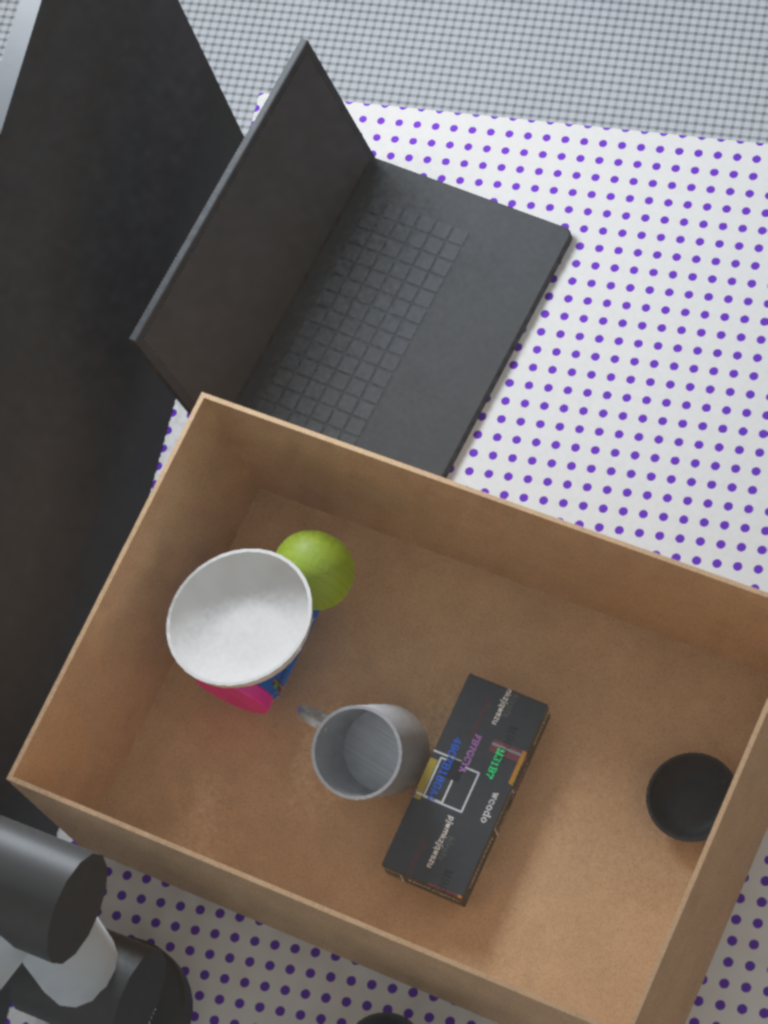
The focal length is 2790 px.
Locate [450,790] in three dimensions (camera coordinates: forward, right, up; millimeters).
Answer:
(2566, 61, -256)

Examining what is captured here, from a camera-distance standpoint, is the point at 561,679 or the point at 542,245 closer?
the point at 561,679

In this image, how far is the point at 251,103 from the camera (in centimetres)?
380.8

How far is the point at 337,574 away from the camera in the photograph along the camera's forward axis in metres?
2.57

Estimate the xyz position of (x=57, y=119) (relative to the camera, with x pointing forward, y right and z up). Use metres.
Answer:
(2.571, -0.301, 0.362)

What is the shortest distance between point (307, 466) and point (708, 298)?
44.6cm

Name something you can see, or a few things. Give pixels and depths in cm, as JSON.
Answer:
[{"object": "box", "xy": [466, 790], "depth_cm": 256.4}]

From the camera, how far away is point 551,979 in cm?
252.2

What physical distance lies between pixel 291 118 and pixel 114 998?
0.87m

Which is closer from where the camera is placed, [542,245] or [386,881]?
[386,881]

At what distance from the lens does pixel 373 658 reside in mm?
2675

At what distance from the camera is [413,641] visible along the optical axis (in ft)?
8.77

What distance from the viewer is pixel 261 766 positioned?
8.712 feet

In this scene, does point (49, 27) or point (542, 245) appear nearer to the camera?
point (49, 27)

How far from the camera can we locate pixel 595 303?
2.78m

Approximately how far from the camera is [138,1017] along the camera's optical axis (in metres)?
2.47

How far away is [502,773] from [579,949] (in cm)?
17.5

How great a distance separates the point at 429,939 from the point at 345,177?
789mm
